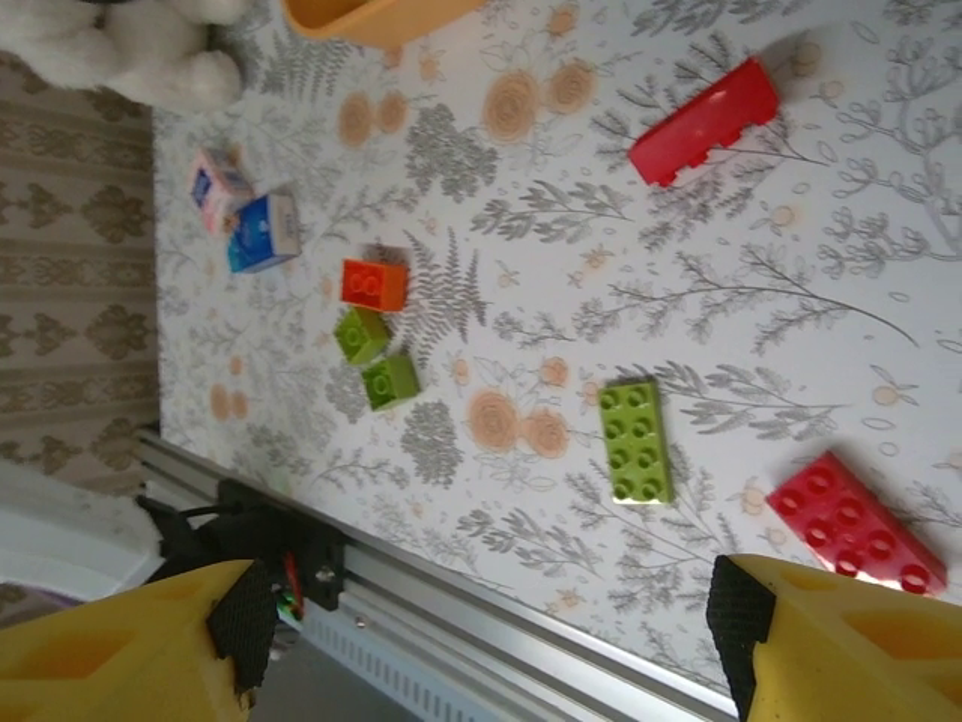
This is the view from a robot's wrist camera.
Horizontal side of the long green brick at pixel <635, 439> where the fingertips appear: left
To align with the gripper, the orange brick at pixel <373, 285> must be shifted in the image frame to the right.
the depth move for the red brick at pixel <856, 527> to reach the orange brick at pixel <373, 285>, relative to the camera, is farther
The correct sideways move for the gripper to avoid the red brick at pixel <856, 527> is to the left.
